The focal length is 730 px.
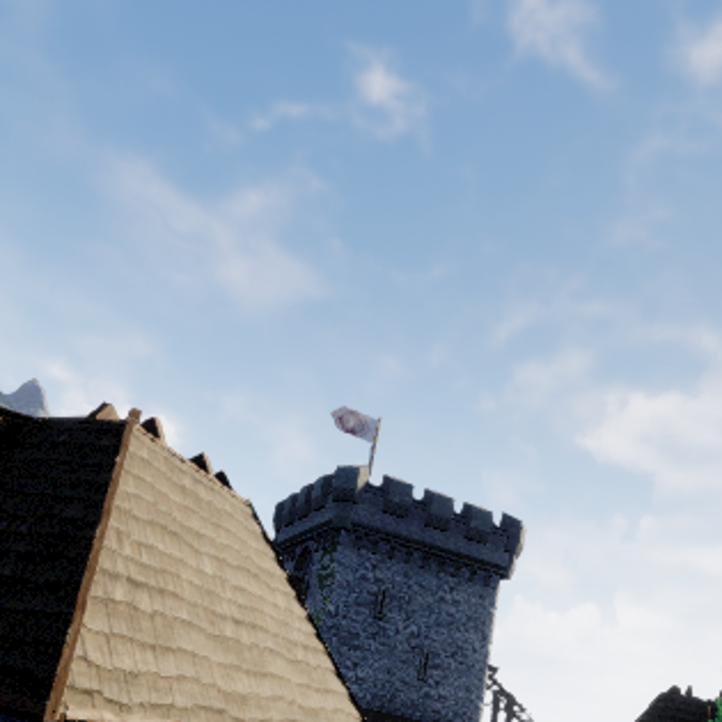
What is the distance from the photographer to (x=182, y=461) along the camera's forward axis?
9.69 metres

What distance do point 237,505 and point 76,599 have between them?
485 cm

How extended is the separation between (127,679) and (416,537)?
32.7 metres

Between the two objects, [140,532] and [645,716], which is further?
[645,716]

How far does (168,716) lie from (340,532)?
102ft

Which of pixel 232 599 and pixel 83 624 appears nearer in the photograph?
pixel 83 624

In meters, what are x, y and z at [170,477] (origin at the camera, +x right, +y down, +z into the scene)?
(-2.35, 1.53, 9.11)

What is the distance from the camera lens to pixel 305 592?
3778 centimetres

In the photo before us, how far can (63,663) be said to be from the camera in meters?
5.33

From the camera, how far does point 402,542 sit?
37209 millimetres

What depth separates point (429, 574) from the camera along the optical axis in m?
37.6

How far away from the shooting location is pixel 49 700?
5006mm

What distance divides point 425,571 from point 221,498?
1158 inches

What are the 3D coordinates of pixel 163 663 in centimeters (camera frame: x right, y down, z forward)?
(-183, 286, 658)

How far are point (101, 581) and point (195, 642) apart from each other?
144 centimetres

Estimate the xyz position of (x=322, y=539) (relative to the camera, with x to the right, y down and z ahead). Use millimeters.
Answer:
(-2056, 9958, 38811)

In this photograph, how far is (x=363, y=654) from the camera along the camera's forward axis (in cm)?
3459

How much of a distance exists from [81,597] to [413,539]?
3275 centimetres

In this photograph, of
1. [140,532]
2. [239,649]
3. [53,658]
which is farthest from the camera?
[239,649]

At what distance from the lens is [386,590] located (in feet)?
119

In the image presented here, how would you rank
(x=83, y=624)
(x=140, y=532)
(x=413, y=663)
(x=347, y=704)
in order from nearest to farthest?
(x=83, y=624), (x=140, y=532), (x=347, y=704), (x=413, y=663)

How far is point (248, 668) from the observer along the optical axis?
26.6 ft

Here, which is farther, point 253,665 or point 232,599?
point 232,599
